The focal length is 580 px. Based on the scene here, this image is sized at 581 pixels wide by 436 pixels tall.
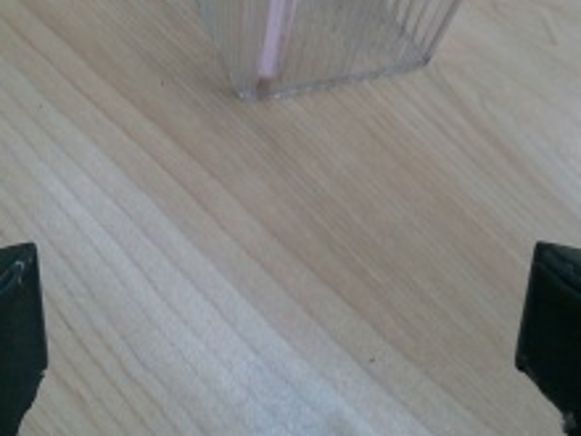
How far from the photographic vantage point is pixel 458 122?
0.217m

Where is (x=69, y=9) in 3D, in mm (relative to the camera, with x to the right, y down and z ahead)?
(-89, -84, 225)

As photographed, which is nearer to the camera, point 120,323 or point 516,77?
point 120,323

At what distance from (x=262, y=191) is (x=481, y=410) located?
0.092 metres

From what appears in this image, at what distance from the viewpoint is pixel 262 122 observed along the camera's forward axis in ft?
0.675

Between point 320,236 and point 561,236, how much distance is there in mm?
79

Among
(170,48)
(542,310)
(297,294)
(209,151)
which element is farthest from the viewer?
(170,48)

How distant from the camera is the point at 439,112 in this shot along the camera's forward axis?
219 mm

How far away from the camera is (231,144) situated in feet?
0.653

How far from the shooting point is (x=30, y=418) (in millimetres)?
143

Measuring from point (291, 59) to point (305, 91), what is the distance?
0.019 meters

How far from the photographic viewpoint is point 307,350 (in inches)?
6.44

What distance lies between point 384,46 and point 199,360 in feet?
0.421

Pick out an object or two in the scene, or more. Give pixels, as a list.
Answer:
- clear cup (334, 1)

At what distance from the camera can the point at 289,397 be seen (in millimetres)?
156

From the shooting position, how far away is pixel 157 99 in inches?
8.10

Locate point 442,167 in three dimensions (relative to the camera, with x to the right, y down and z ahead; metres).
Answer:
(0.052, -0.017, 0.205)

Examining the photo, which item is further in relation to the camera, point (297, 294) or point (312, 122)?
point (312, 122)
